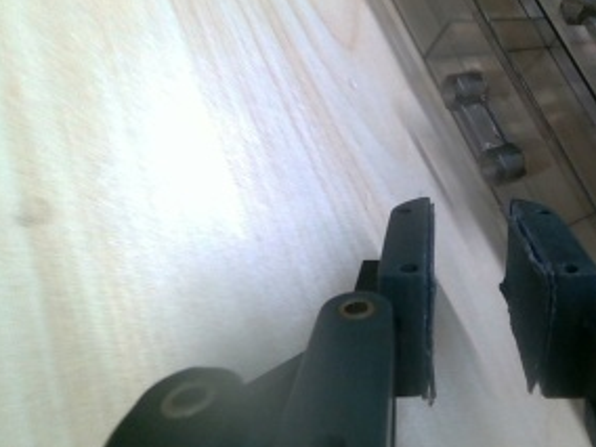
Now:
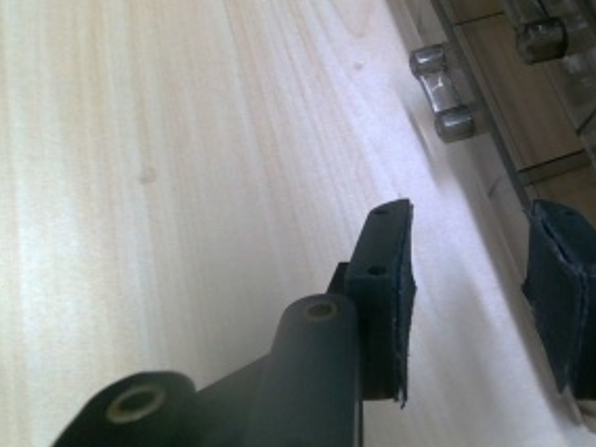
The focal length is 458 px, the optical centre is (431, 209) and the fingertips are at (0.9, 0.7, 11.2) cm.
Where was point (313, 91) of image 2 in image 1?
[300, 105]
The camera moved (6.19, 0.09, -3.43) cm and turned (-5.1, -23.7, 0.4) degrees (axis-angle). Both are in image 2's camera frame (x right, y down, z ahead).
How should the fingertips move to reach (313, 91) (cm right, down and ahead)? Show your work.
Match in image 1: (300, 105)
Lens distortion: small
Corrected for the turn = (300, 105) rotated by (5.1, 23.7, -0.4) degrees = (492, 65)
Parallax in x = 492 − 313 = 179 px
Pixels from centre = 492 − 431 = 61 px
Depth = (focal length × move right − pixels from centre × move ahead) ÷ parallax = (458 × 6.19 − 61 × (-3.43)) ÷ 179 = (2835.02 − (-209.23)) ÷ 179 = 3044.25 ÷ 179 = 17.0 cm
Right of the camera = (x − centre x) × depth ÷ focal length = (313 − 431) × 17.0 ÷ 458 = -4.4 cm
Down from the camera = (y − centre y) × depth ÷ focal length = (91 − 209) × 17.0 ÷ 458 = -4.4 cm
Offset = (right, down, depth) − fingertips = (-4.4, -4.4, 17.0) − (0.9, 0.7, 11.2) = (-5.3, -5.1, 5.8) cm
Between the fingers? no
